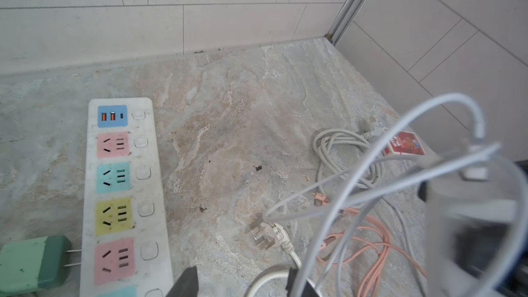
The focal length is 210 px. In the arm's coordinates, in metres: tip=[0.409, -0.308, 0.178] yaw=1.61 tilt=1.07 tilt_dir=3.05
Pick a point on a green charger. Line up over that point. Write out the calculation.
Green charger: pixel (33, 267)
Spot straight below the gripper: (202, 296)
Error right in the image ~ -0.155 m
Error up in the image ~ 0.019 m
Image right, in the arm's axes = (cos(yaw), sin(yaw)) = (cos(1.61), sin(1.61)) = (-0.039, 0.999)
Image up, in the arm's axes = (-sin(yaw), cos(yaw)) = (-0.999, -0.039)
Move = error right * image right + error up * image up = -0.155 * (-0.039, 0.999) + 0.019 * (-0.999, -0.039) = (-0.013, -0.156) m
New position = tip + move = (0.409, -0.308) + (-0.013, -0.156) = (0.396, -0.464) m
Length of the move = sqrt((-0.013)**2 + (-0.156)**2) = 0.157 m
Lined up to begin with (within 0.02 m)? 0.157 >= 0.02, so no
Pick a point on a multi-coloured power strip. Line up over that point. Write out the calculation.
Multi-coloured power strip: pixel (123, 218)
Spot straight below the gripper: (202, 296)
Error right in the image ~ -0.093 m
Error up in the image ~ 0.065 m
Image right, in the arm's axes = (cos(yaw), sin(yaw)) = (cos(1.61), sin(1.61)) = (-0.039, 0.999)
Image up, in the arm's axes = (-sin(yaw), cos(yaw)) = (-0.999, -0.039)
Move = error right * image right + error up * image up = -0.093 * (-0.039, 0.999) + 0.065 * (-0.999, -0.039) = (-0.061, -0.095) m
New position = tip + move = (0.409, -0.308) + (-0.061, -0.095) = (0.348, -0.403) m
Length of the move = sqrt((-0.061)**2 + (-0.095)**2) = 0.113 m
Lined up to begin with (within 0.02 m)? 0.113 >= 0.02, so no
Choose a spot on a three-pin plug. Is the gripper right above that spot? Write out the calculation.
Three-pin plug: pixel (266, 237)
Spot straight below the gripper: (202, 296)
Error right in the image ~ 0.076 m
Error up in the image ~ 0.060 m
Image right, in the arm's axes = (cos(yaw), sin(yaw)) = (cos(1.61), sin(1.61)) = (-0.039, 0.999)
Image up, in the arm's axes = (-sin(yaw), cos(yaw)) = (-0.999, -0.039)
Move = error right * image right + error up * image up = 0.076 * (-0.039, 0.999) + 0.060 * (-0.999, -0.039) = (-0.063, 0.074) m
New position = tip + move = (0.409, -0.308) + (-0.063, 0.074) = (0.346, -0.234) m
Length of the move = sqrt((-0.063)**2 + 0.074**2) = 0.097 m
Lined up (within 0.02 m)? 0.097 >= 0.02, so no
